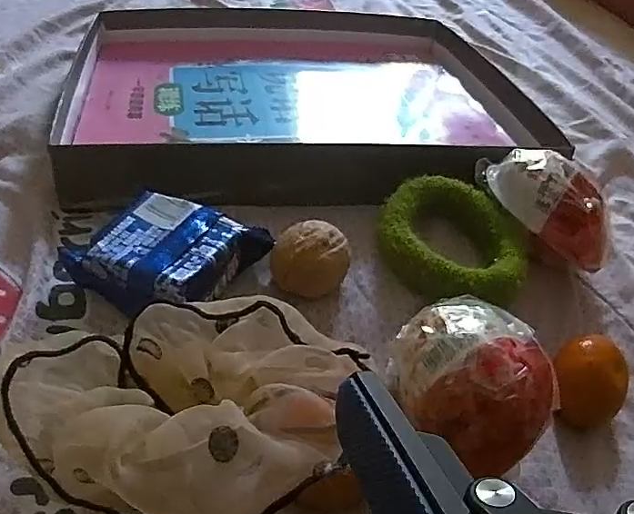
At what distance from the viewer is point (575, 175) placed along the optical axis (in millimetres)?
264

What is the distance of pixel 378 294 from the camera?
9.73 inches

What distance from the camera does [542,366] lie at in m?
0.177

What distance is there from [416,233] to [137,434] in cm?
18.1

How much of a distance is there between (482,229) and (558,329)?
0.203ft

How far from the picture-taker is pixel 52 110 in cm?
32.8

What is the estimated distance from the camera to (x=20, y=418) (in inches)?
5.15

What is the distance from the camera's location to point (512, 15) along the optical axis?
0.625 meters

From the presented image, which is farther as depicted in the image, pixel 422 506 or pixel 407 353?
pixel 407 353

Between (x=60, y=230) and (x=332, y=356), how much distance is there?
156 millimetres

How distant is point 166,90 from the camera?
365mm

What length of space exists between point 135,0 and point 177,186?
333 mm

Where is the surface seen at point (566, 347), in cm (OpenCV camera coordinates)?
(11.0, 3.8, 22.4)

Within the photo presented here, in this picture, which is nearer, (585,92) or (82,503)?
(82,503)

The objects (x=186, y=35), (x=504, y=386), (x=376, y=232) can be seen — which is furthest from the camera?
(x=186, y=35)

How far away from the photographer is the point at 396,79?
424 mm

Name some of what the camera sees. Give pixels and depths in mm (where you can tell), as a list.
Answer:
- cream scrunchie [196, 410]: 136 mm
- shallow dark box [77, 178]: 256 mm
- blue snack packet [168, 254]: 209 mm
- green ring [452, 235]
- walnut [310, 257]: 227 mm

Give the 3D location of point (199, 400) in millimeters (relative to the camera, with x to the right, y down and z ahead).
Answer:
(-34, 44, 164)
